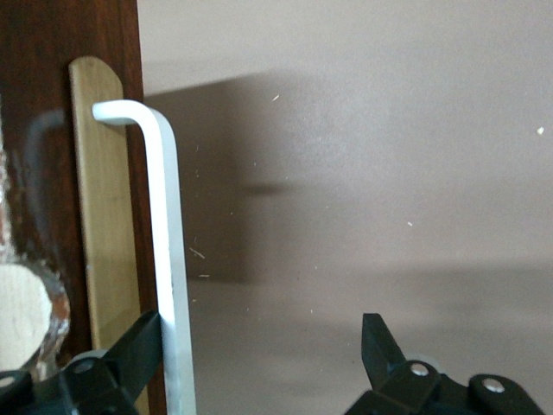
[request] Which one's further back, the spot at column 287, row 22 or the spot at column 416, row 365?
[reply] The farther one is the spot at column 287, row 22.
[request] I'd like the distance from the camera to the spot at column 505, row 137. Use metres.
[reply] 0.228 metres, roughly.
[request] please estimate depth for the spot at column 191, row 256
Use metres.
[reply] It's about 0.306 metres away.
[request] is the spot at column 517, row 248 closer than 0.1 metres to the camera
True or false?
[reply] false
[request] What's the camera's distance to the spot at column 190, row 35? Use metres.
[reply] It's roughly 0.293 metres from the lens.
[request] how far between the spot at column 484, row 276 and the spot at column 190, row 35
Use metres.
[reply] Best guess: 0.306 metres.
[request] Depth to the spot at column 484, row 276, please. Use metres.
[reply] That's 0.237 metres.
